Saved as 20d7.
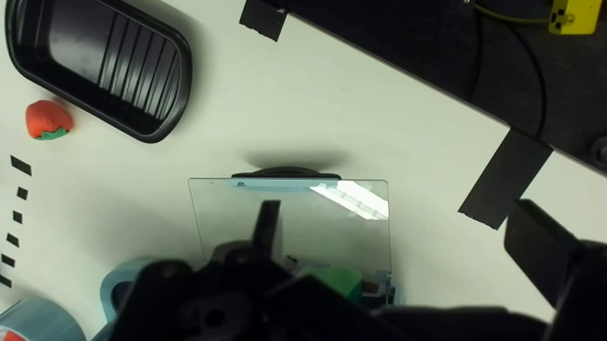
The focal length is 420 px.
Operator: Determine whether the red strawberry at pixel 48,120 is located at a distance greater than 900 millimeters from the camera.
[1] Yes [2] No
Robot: [2] No
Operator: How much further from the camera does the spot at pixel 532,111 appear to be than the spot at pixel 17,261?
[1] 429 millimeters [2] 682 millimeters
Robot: [1] 429 millimeters
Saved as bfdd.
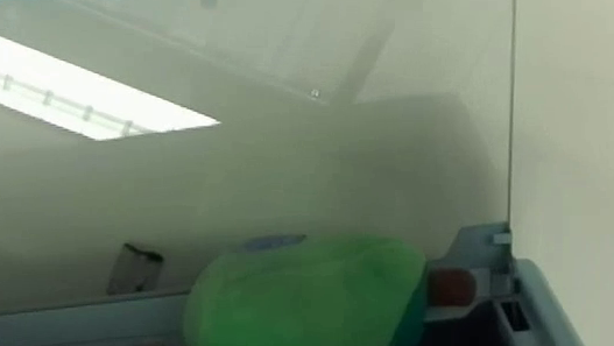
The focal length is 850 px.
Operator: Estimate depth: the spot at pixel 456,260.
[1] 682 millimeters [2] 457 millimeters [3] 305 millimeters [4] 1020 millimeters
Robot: [3] 305 millimeters
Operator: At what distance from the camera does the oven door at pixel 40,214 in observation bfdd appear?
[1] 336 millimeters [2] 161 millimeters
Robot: [1] 336 millimeters
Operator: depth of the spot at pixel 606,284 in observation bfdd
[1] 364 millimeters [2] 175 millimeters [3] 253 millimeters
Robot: [1] 364 millimeters
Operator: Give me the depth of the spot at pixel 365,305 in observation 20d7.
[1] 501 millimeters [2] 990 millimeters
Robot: [1] 501 millimeters
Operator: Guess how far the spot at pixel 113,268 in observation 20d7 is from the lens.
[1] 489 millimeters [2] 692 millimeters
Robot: [2] 692 millimeters
